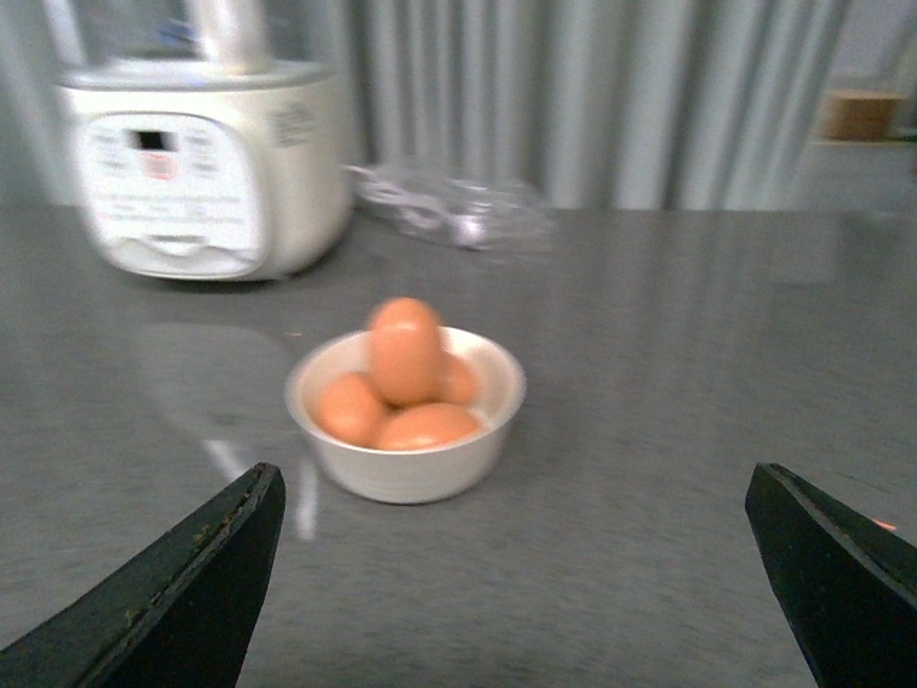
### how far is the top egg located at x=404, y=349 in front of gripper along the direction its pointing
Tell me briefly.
It's 17.3 centimeters.

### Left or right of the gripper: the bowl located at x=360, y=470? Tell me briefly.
left

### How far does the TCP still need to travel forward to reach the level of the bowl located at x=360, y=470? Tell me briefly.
It's 13.1 centimeters.

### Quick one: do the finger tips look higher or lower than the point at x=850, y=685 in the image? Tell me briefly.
In the image, the finger tips appear higher than the point at x=850, y=685.

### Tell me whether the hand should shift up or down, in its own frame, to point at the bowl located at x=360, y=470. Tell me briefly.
You'd move down.

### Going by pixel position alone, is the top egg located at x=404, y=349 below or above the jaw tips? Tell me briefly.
In the camera image, the top egg located at x=404, y=349 is above the jaw tips.

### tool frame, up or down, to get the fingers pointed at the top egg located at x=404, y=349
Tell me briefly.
Shift down.

